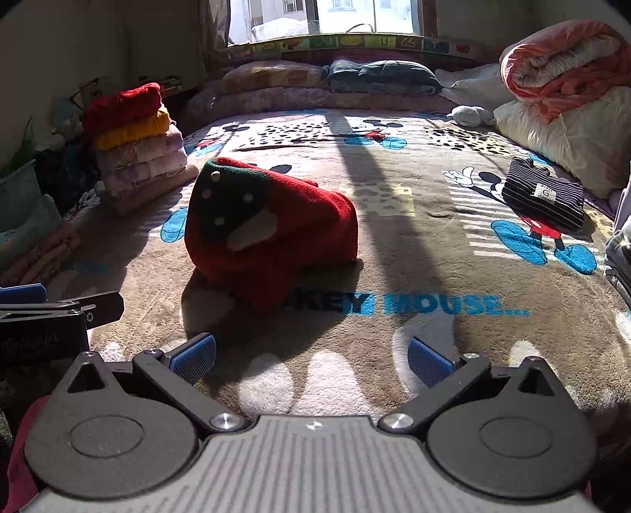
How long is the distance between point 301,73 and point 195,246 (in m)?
1.34

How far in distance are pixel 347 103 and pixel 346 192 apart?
0.92 m

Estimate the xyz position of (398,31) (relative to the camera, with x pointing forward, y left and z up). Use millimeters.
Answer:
(1341, -542, 1464)

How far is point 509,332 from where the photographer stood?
273mm

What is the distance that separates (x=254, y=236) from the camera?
0.34 meters

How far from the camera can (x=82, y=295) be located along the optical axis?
1.244 feet

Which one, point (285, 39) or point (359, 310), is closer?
point (359, 310)

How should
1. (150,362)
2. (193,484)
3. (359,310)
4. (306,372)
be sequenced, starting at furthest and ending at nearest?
(359,310) → (306,372) → (150,362) → (193,484)

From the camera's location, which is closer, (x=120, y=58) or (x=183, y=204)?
(x=183, y=204)

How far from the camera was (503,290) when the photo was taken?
1.046ft

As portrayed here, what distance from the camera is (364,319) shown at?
318 millimetres

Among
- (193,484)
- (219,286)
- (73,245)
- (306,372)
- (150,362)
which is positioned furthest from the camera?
(73,245)

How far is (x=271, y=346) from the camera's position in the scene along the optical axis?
11.86 inches

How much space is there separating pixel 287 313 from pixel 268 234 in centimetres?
9.4

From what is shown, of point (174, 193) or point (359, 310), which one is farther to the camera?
point (174, 193)

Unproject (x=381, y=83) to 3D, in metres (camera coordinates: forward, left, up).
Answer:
(1.177, -0.336, 0.866)

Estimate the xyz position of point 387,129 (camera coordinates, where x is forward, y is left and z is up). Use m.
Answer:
(0.913, -0.261, 0.471)

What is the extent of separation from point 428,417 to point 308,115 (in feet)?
4.24

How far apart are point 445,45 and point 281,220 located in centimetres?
177.4

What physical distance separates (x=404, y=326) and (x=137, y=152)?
0.62m

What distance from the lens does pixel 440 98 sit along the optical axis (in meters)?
1.13

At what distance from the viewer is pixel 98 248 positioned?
481 millimetres

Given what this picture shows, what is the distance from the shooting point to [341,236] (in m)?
0.37
